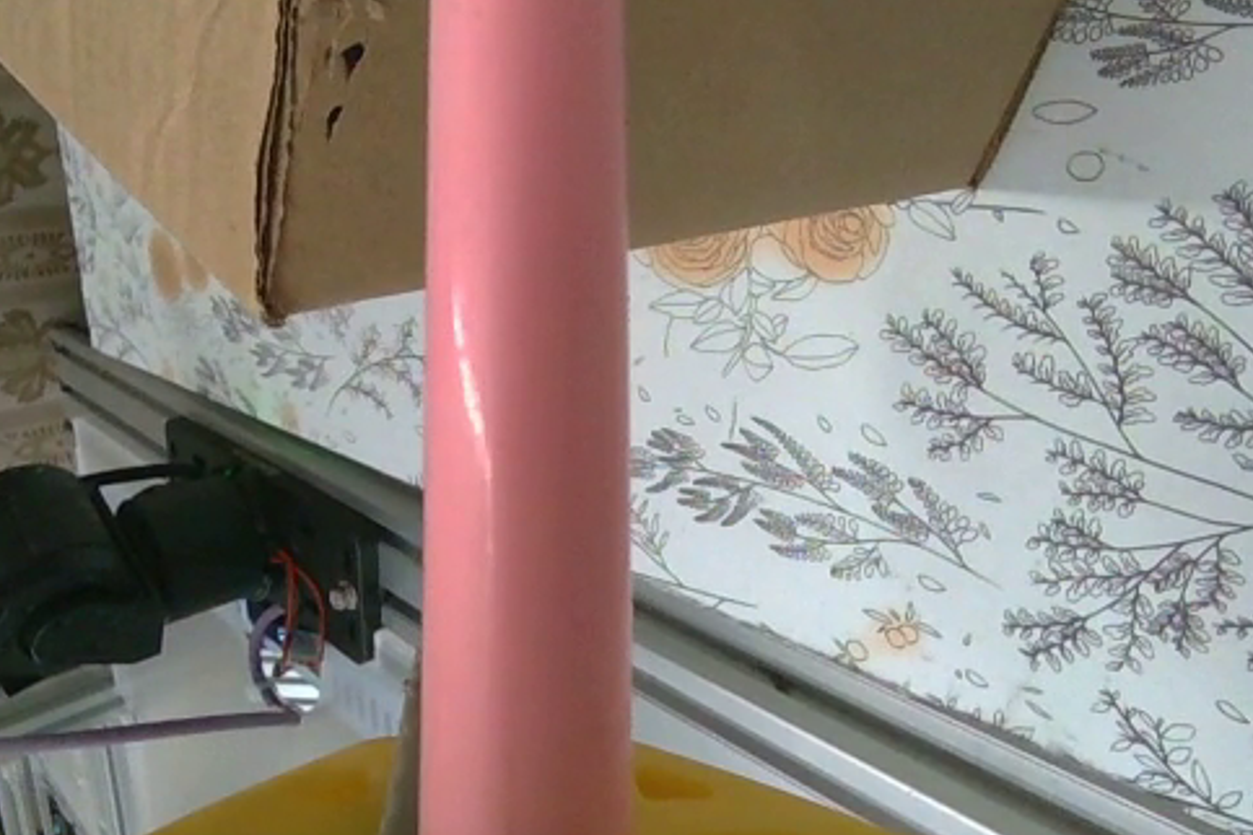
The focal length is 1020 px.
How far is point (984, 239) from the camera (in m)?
0.21
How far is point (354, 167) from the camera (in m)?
0.10
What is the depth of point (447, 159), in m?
0.07
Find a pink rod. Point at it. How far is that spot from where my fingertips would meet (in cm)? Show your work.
Where the fingertips would meet: pixel (505, 787), depth ≈ 9.3 cm
Pink rod: pixel (527, 792), depth ≈ 6.0 cm
Forward = object depth - fingertip depth = 6.0 - 9.3 = -3.3 cm
Right of the fingertips ≈ 0.1 cm
Down from the fingertips ≈ -1.2 cm
Distance = √(forward² + right² + down²) = √((-3.3)² + 0.1² + (-1.2)²) = 3.5 cm
